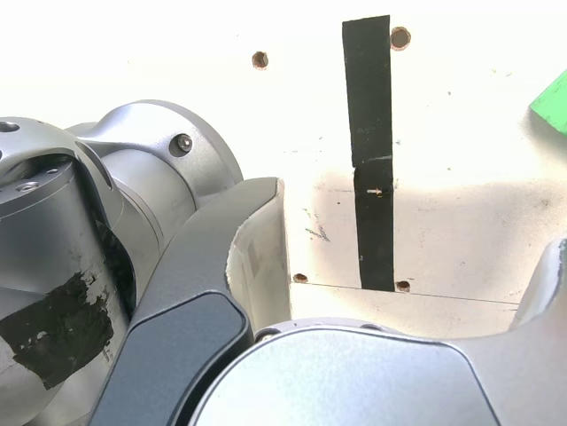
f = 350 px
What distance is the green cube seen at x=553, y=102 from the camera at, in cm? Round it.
13 centimeters
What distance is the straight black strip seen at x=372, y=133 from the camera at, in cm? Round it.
17 centimeters
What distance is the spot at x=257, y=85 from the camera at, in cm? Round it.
17 centimeters
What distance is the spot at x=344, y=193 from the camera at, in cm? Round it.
19 centimeters
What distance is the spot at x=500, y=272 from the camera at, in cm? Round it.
18 centimeters
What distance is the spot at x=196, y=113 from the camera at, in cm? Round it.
19 centimeters
